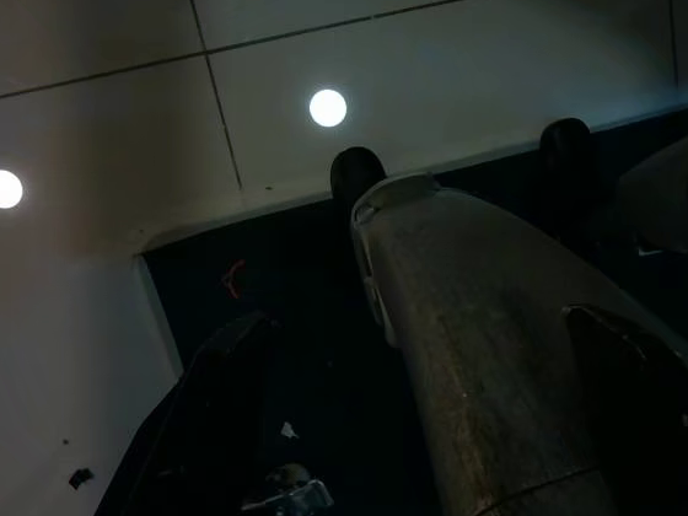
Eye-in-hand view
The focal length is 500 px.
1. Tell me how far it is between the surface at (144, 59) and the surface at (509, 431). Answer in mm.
~584 mm.
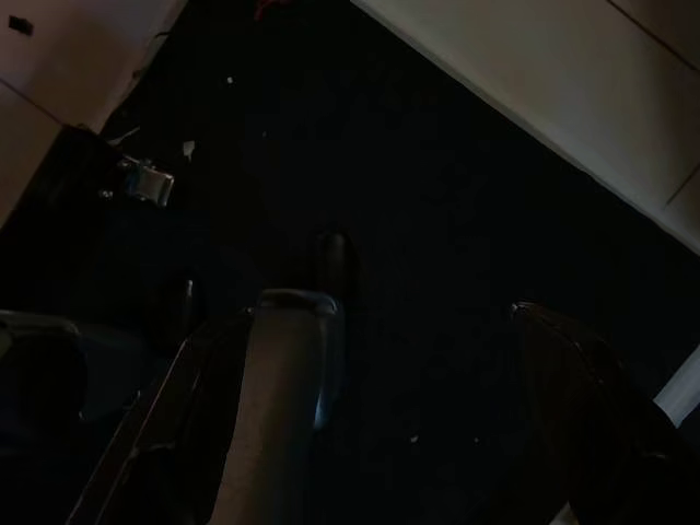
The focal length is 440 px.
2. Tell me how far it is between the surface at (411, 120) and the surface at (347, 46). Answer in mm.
~134 mm.
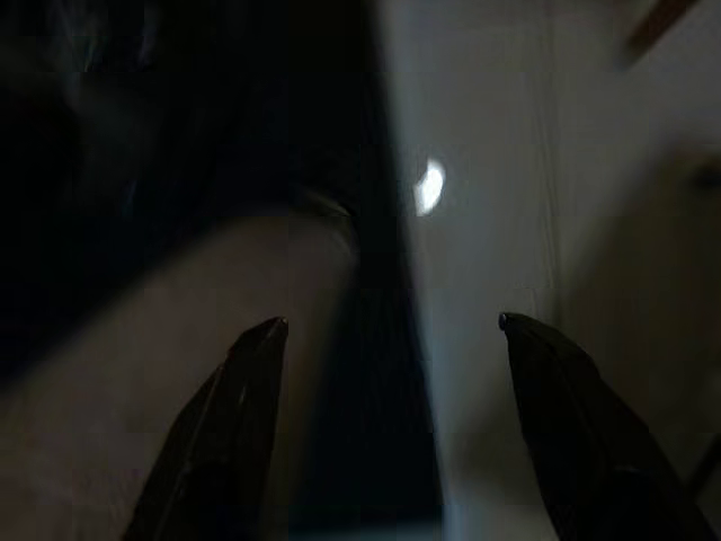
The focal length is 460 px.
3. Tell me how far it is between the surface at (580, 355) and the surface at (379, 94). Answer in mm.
~523 mm.
